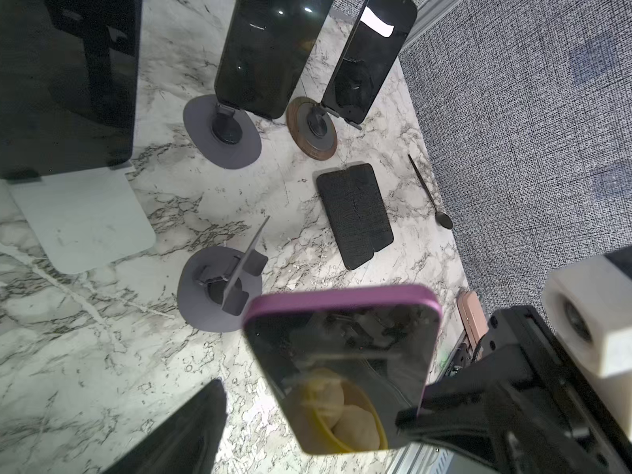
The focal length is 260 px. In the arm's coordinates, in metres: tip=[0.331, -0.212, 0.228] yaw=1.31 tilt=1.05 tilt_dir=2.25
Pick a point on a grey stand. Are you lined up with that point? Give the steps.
Grey stand: pixel (205, 300)
Where the gripper would land if lowered vertically: (311, 387)
Offset right in the image ≈ 0.014 m, after correcting for the viewing angle (in raw pixels, the point is left of the landing spot)
Offset up in the image ≈ 0.051 m
Image right, in the arm's axes = (cos(yaw), sin(yaw)) = (cos(1.31), sin(1.31)) = (0.258, 0.966)
Image up, in the arm's axes = (-sin(yaw), cos(yaw)) = (-0.966, 0.258)
Move = offset right × image right + offset up × image up = 0.014 × (0.258, 0.966) + 0.051 × (-0.966, 0.258) = (-0.046, 0.027) m
New position = tip + move = (0.331, -0.212) + (-0.046, 0.027) = (0.285, -0.185) m
Distance to move = √((-0.046)² + 0.027²) = 0.053 m
Lined up (within 0.02 m)? 0.053 ≥ 0.02, so no
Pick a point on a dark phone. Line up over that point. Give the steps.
Dark phone: pixel (386, 18)
Where the gripper would land if lowered vertically: (311, 387)
Offset right in the image ≈ 0.113 m
Offset up in the image ≈ 0.352 m
Image right, in the arm's axes = (cos(yaw), sin(yaw)) = (cos(1.31), sin(1.31)) = (0.258, 0.966)
Image up, in the arm's axes = (-sin(yaw), cos(yaw)) = (-0.966, 0.258)
Move = offset right × image right + offset up × image up = 0.113 × (0.258, 0.966) + 0.352 × (-0.966, 0.258) = (-0.311, 0.200) m
New position = tip + move = (0.331, -0.212) + (-0.311, 0.200) = (0.020, -0.012) m
Distance to move = √((-0.311)² + 0.200²) = 0.370 m
Already lined up (within 0.02 m)? 0.370 ≥ 0.02, so no
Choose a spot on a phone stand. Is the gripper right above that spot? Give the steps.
Phone stand: pixel (307, 119)
Where the gripper would land if lowered vertically: (311, 387)
Offset right in the image ≈ 0.113 m
Offset up in the image ≈ 0.309 m
Image right, in the arm's axes = (cos(yaw), sin(yaw)) = (cos(1.31), sin(1.31)) = (0.258, 0.966)
Image up, in the arm's axes = (-sin(yaw), cos(yaw)) = (-0.966, 0.258)
Move = offset right × image right + offset up × image up = 0.113 × (0.258, 0.966) + 0.309 × (-0.966, 0.258) = (-0.269, 0.189) m
New position = tip + move = (0.331, -0.212) + (-0.269, 0.189) = (0.062, -0.023) m
Distance to move = √((-0.269)² + 0.189²) = 0.329 m
Lined up (within 0.02 m)? 0.329 ≥ 0.02, so no
